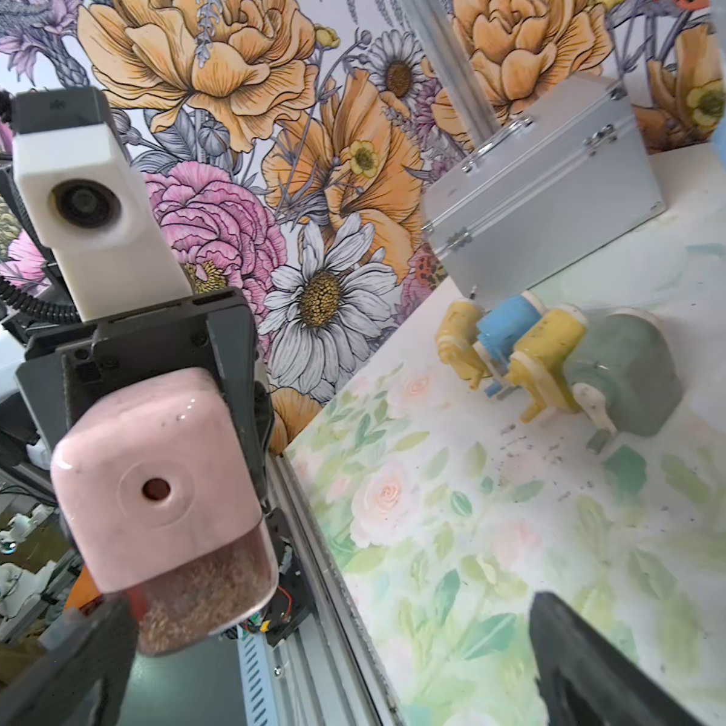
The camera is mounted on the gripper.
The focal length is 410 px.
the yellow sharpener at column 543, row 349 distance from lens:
14.9 inches
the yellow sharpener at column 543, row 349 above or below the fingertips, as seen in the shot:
above
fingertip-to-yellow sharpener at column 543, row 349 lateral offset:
right by 7.8 inches
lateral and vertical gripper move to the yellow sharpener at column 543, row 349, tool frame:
right by 7.8 inches, down by 2.3 inches
